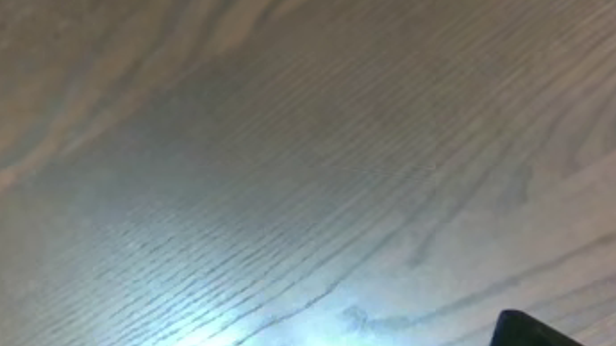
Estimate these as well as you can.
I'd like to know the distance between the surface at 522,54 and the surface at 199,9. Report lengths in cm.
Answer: 19.3 centimetres
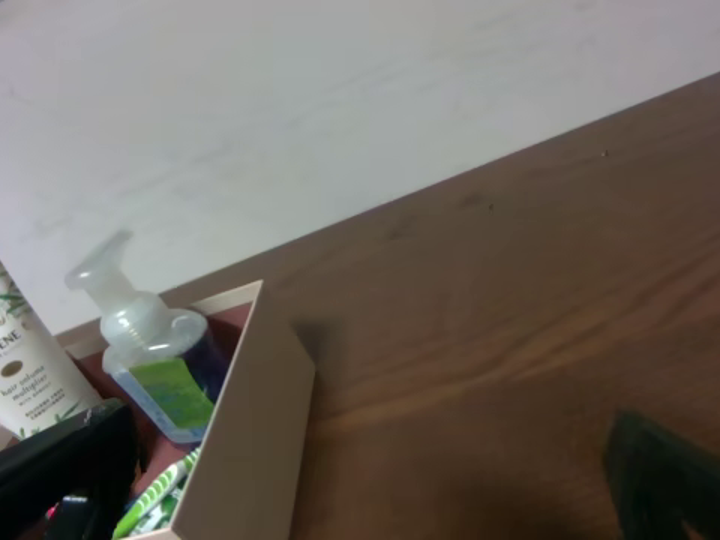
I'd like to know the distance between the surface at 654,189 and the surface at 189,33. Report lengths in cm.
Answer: 48.2 centimetres
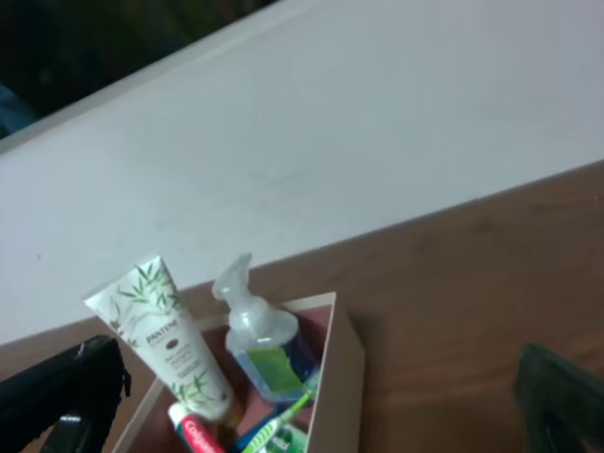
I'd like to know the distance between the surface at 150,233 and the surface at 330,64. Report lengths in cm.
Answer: 43.4 centimetres
